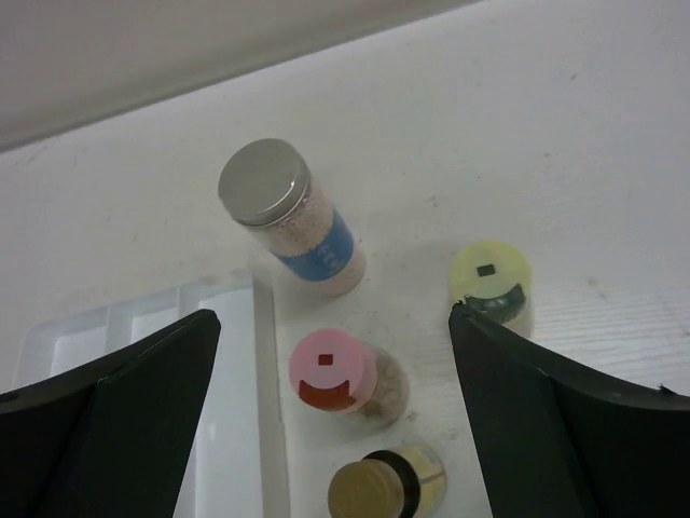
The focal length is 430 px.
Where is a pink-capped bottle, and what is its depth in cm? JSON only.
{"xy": [341, 375], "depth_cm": 24.3}
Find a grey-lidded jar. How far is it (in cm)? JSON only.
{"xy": [270, 193], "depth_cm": 25.6}
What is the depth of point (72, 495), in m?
0.072
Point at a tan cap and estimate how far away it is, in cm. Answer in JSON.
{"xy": [364, 490], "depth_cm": 17.6}
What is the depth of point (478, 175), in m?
0.386
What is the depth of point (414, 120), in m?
0.432
